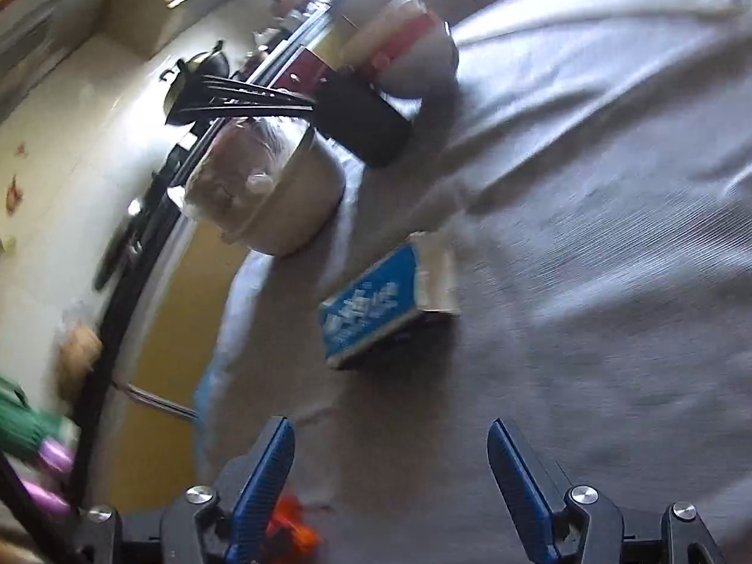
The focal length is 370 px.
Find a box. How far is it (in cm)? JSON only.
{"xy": [382, 309], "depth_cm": 20.9}
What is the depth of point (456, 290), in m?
0.226
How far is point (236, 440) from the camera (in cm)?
34.7
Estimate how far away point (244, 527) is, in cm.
7.2
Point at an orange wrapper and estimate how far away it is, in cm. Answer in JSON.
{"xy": [292, 537], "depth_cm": 20.8}
